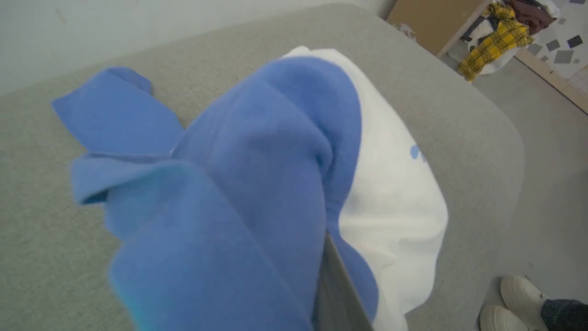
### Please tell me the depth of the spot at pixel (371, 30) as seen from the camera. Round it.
18 in.

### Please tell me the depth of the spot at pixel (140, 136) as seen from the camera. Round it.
8 in.

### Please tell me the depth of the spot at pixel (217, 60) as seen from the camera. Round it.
12 in.

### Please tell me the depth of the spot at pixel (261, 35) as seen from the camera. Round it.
14 in.

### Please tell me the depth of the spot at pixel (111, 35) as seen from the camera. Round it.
14 in.

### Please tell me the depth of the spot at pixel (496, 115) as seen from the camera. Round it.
15 in.

